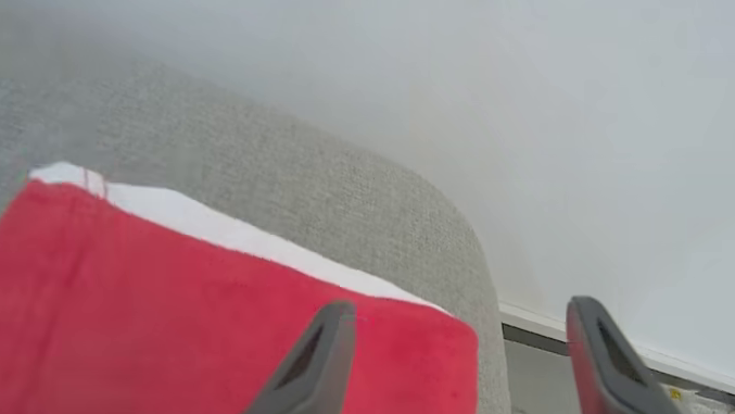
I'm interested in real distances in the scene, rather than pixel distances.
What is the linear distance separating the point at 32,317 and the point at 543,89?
1.251ft

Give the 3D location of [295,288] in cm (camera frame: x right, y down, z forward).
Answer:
(-2.5, 2.9, 19.6)

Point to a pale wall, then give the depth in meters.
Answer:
(653, 33), 0.374 meters

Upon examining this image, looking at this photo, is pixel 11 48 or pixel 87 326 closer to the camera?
pixel 87 326

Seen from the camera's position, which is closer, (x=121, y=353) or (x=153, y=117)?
(x=121, y=353)

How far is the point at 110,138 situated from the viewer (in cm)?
25.2

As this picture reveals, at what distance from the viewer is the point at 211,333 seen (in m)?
0.17

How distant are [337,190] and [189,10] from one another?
203mm

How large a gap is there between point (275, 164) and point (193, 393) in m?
0.15

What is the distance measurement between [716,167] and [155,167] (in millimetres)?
459

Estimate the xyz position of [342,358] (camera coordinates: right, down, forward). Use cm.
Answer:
(-0.5, 2.8, 9.8)

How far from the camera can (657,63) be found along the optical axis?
0.39 metres

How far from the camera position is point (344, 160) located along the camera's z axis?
1.072 feet

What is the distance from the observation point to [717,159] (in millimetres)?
445

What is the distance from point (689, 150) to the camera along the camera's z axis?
0.44 metres

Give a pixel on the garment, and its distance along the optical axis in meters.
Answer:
(111,413), 0.147 meters

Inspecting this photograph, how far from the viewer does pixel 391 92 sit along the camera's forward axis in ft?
1.50

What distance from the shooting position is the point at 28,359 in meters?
0.14

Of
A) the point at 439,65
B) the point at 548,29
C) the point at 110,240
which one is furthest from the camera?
the point at 439,65
